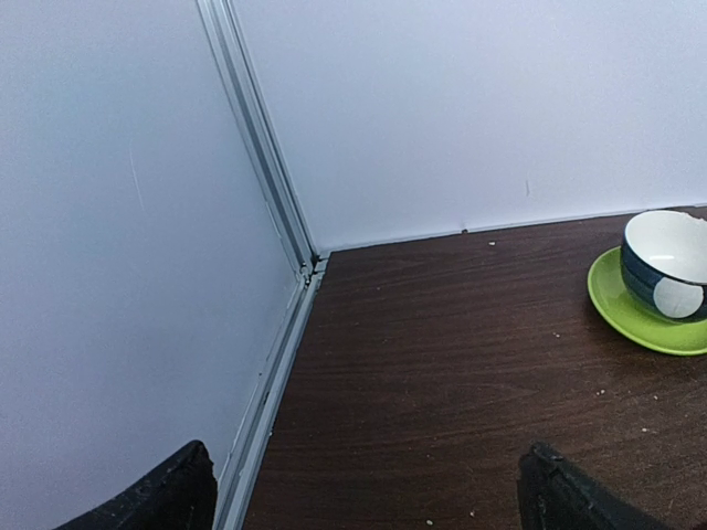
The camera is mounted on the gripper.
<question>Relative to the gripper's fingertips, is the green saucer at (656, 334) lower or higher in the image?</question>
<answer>Higher.</answer>
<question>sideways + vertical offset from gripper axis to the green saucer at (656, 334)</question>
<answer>23.6 cm right; 5.3 cm down.</answer>
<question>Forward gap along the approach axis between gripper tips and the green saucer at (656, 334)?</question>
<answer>Around 13.4 cm.</answer>
